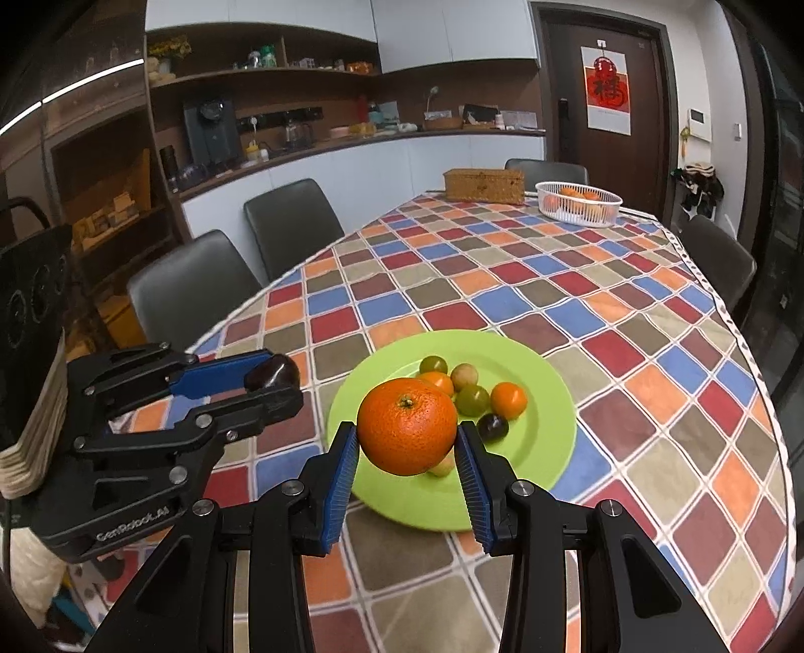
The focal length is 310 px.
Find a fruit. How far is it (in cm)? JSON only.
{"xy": [406, 420], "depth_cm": 10.5}
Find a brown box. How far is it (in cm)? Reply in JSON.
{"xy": [467, 184], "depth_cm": 87.0}
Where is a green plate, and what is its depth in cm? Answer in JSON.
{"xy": [537, 447], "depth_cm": 22.8}
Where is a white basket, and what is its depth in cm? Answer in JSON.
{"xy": [559, 207], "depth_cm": 69.3}
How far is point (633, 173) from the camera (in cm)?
153.5
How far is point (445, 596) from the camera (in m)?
0.158
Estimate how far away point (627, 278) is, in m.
0.446
